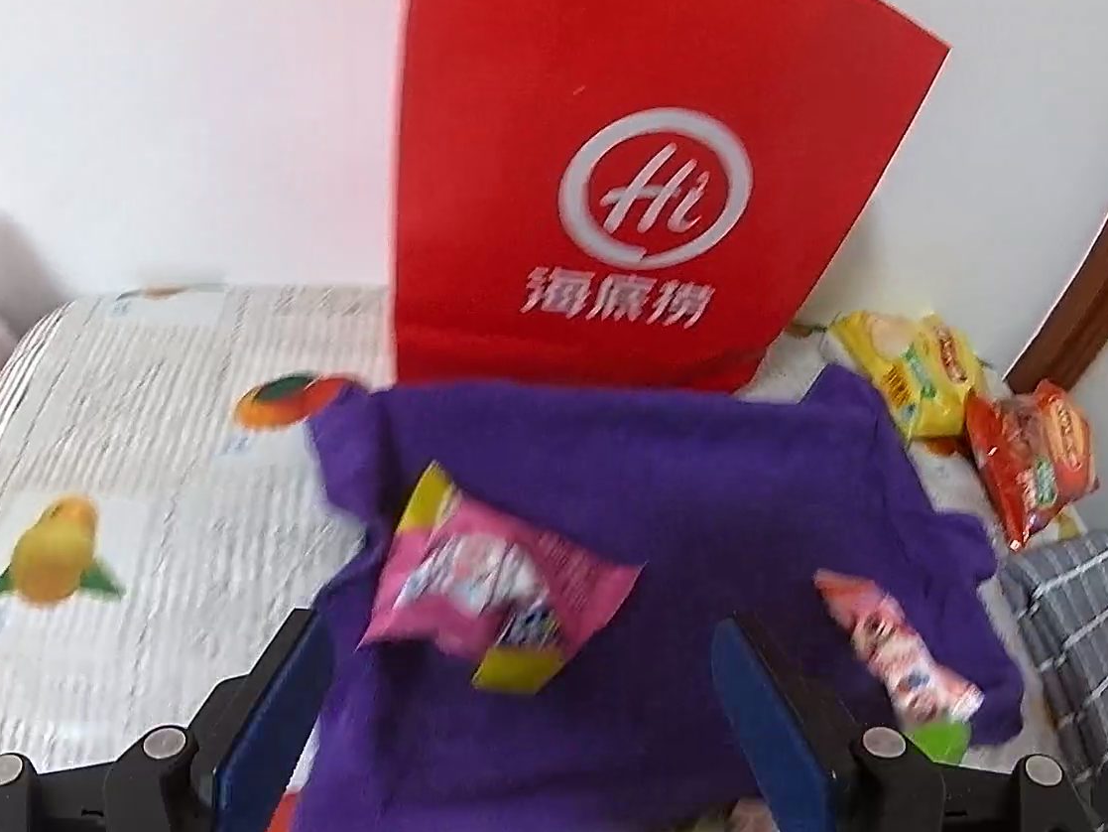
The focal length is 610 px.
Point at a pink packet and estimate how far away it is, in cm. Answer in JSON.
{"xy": [503, 592], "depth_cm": 20.8}
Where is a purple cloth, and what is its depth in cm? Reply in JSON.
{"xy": [729, 497], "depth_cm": 33.1}
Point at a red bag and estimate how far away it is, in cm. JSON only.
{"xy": [652, 116], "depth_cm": 20.9}
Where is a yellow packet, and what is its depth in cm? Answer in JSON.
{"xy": [922, 367], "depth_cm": 37.7}
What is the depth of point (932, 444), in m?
0.41
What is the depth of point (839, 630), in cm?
28.1
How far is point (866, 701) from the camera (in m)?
0.24
